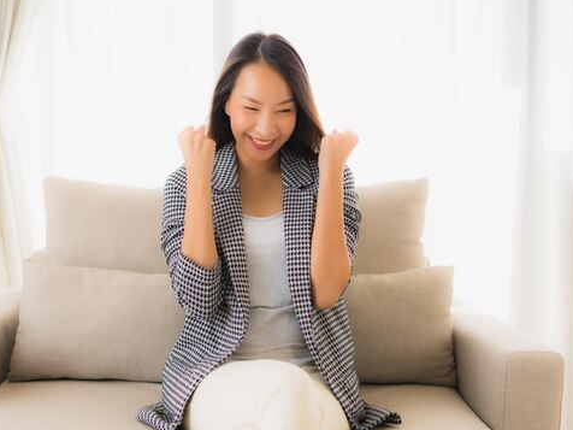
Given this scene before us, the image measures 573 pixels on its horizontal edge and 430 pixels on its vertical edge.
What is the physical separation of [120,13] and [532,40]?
4.77ft

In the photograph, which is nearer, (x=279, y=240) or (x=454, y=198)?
(x=279, y=240)

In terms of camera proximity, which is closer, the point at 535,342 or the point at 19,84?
the point at 535,342

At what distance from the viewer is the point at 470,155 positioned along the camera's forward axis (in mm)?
2735

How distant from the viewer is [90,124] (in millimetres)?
2681

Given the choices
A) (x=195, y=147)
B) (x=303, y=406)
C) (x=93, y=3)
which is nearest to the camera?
(x=303, y=406)

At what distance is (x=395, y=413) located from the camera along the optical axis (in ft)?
5.57

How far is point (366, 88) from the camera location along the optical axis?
272 centimetres

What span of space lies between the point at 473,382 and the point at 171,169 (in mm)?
1354

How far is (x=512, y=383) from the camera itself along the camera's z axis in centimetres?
167

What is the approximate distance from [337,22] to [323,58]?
135 millimetres

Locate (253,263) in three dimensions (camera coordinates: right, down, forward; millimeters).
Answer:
(-77, 112, 1755)

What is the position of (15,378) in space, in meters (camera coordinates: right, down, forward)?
(-0.70, 0.42, 1.92)

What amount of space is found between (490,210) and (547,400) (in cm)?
118

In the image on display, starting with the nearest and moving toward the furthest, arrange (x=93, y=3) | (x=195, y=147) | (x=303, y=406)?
(x=303, y=406)
(x=195, y=147)
(x=93, y=3)

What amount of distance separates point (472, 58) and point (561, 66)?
30 centimetres

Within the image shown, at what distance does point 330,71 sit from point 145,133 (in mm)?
698

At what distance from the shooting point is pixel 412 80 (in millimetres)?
2709

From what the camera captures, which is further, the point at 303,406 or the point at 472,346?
the point at 472,346

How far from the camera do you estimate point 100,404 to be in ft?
5.82

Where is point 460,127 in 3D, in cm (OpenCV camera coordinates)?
(62, -31, 274)

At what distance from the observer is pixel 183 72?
2.69 meters

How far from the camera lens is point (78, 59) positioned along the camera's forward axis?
105 inches
